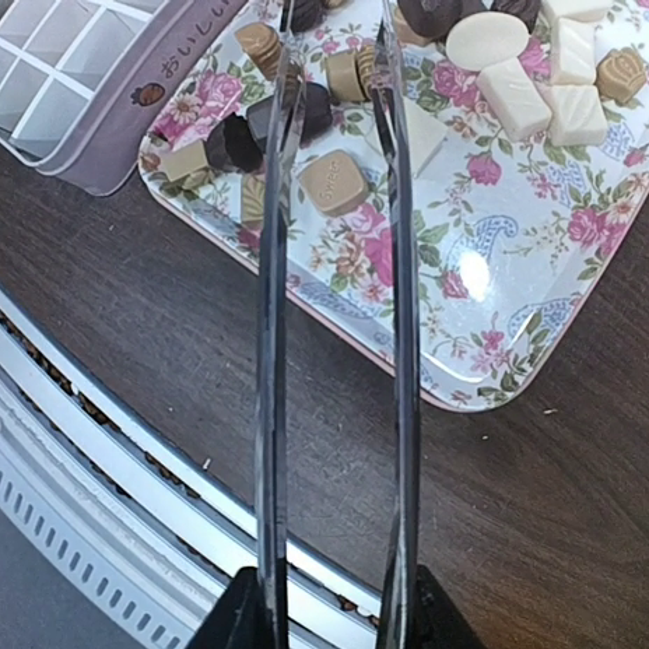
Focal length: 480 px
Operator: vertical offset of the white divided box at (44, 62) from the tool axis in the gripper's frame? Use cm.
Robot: up 14.1 centimeters
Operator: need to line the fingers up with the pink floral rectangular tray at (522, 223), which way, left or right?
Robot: right
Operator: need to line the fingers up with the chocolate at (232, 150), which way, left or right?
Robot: left
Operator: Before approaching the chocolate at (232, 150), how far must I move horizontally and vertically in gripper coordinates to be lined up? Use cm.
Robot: left 4.2 centimeters / up 8.1 centimeters
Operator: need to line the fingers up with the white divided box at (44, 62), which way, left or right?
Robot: left
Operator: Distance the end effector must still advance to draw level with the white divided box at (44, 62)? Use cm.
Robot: 17.2 centimeters
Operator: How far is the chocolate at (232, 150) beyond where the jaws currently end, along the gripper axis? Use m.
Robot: 0.146 meters
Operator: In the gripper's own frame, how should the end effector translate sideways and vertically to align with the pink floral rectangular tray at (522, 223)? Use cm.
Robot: right 8.4 centimeters / up 5.3 centimeters
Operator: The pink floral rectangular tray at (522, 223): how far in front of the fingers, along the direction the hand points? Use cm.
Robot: 13.4 centimeters
